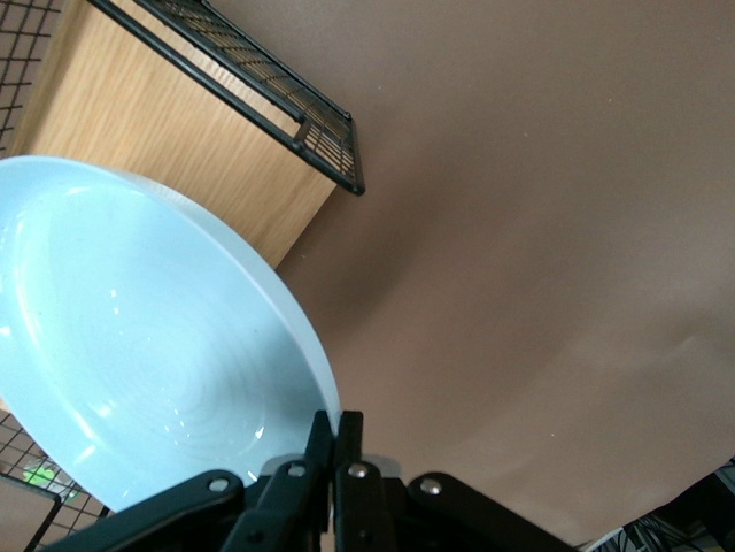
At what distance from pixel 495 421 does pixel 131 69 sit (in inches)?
20.20

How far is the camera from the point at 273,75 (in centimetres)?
27.6

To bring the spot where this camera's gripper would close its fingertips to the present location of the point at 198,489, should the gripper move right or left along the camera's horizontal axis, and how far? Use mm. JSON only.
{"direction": "left", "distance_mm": 31}

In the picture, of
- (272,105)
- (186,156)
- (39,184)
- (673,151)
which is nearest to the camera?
(39,184)

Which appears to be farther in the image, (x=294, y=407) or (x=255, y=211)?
(x=255, y=211)

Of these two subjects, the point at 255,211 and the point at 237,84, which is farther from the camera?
the point at 255,211

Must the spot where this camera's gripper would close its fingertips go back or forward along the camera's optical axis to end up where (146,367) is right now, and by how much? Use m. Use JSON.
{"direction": "forward", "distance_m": 0.033}

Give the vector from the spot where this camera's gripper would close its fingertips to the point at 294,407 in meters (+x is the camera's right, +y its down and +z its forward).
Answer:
(-0.019, -0.009, 0.009)

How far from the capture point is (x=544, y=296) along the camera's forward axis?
474mm

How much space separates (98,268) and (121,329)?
0.097 ft

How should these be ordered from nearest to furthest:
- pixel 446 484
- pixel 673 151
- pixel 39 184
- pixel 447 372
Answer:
1. pixel 446 484
2. pixel 39 184
3. pixel 673 151
4. pixel 447 372

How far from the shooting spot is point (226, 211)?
0.834 ft

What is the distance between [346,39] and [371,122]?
0.224 feet

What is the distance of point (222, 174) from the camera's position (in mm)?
245

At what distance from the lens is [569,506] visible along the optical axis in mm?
625

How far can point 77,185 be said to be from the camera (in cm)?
15.6

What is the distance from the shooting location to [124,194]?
153 millimetres

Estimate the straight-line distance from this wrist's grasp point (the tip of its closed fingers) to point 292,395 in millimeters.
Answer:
25

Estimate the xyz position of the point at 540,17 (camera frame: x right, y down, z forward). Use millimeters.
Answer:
(140, -213, 362)

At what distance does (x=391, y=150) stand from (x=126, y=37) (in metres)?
0.232

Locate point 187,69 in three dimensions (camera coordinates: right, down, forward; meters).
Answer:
(-0.066, -0.075, 0.160)

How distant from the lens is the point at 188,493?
0.107 metres

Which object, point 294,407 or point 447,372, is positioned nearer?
point 294,407

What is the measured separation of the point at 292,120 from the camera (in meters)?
0.210

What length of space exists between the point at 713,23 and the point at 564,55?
12.4cm

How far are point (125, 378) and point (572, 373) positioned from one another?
1.570ft

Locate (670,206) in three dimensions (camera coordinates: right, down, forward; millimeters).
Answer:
(297, -71, 437)
